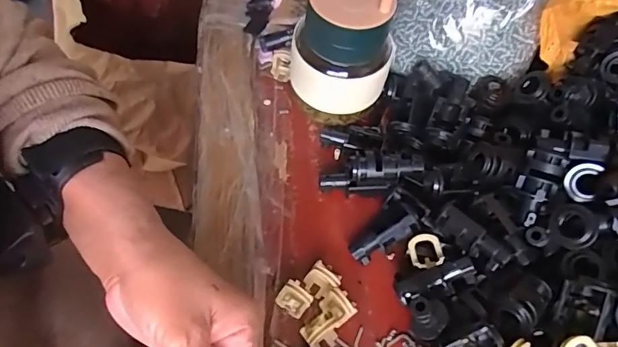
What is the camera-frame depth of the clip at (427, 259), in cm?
31.8
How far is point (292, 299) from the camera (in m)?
0.299
